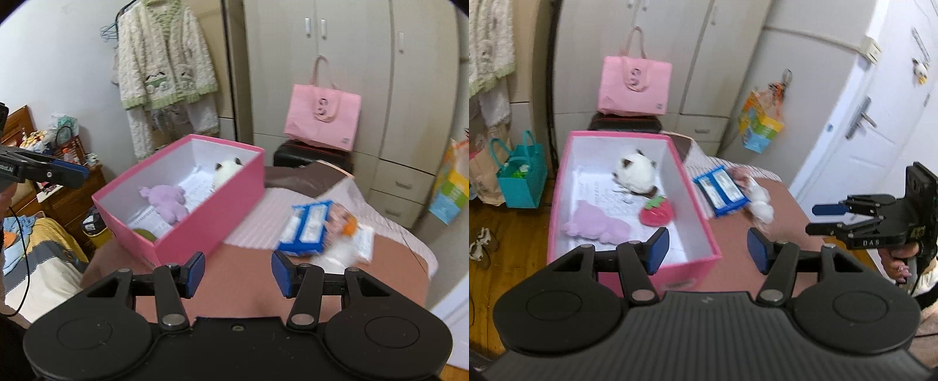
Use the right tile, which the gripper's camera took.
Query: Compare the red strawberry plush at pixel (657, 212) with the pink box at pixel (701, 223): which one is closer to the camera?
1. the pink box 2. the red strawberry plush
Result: 1.
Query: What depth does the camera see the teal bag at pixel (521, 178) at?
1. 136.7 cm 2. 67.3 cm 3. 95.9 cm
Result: 2.
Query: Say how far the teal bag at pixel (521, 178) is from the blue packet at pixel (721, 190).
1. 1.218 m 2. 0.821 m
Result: 2.
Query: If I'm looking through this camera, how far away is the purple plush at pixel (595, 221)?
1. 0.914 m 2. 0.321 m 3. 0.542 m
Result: 2.
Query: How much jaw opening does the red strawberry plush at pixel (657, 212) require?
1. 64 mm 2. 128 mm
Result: 1.
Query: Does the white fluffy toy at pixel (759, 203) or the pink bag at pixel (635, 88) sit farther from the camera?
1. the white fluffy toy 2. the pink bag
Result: 2.
